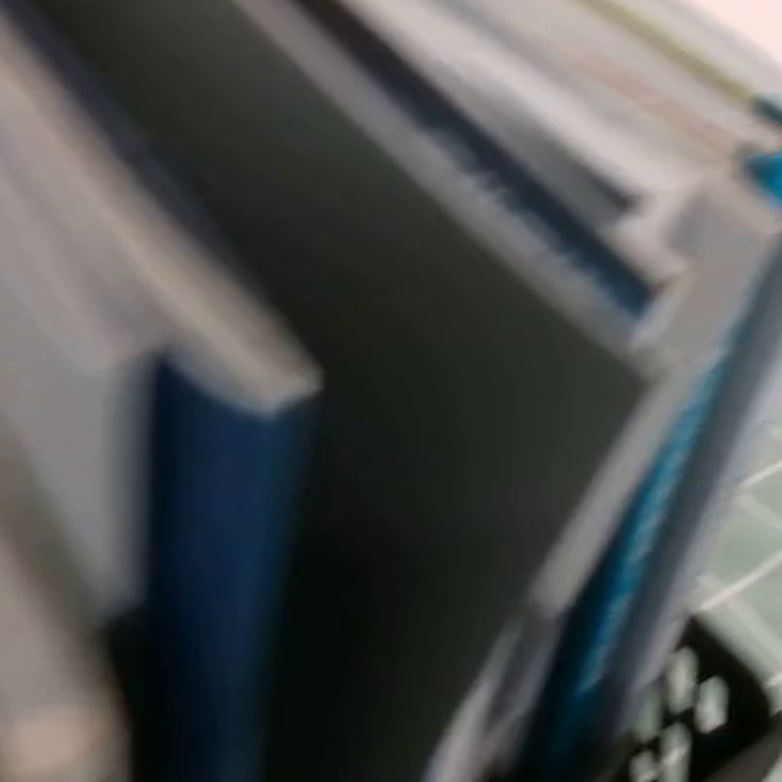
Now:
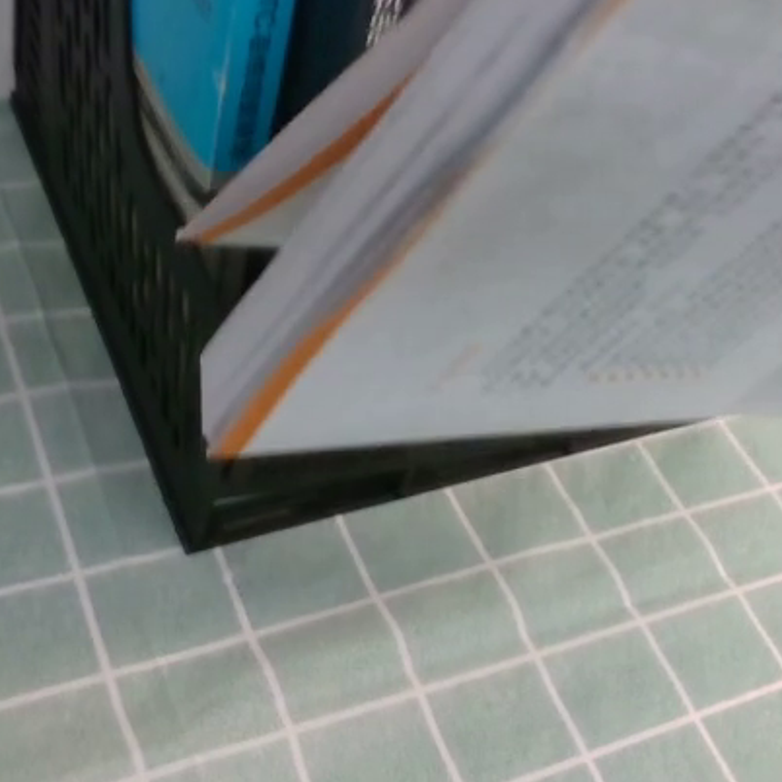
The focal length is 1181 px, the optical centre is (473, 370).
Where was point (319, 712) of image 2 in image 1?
out of view
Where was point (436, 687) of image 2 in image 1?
out of view
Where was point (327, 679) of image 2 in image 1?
out of view
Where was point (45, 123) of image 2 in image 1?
out of view
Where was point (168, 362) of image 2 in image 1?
out of view
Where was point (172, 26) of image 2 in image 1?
out of view
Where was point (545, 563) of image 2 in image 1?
out of view
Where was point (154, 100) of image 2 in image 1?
out of view
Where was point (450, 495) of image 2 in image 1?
out of view
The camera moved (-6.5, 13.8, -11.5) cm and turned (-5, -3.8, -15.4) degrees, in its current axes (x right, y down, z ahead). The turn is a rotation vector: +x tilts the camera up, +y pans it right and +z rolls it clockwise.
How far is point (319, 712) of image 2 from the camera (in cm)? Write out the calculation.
Match in image 1: out of view, so can't triangulate
Estimated depth: about 40.8 cm
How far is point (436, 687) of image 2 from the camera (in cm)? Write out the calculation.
Match in image 1: out of view, so can't triangulate
Estimated depth: about 42.6 cm
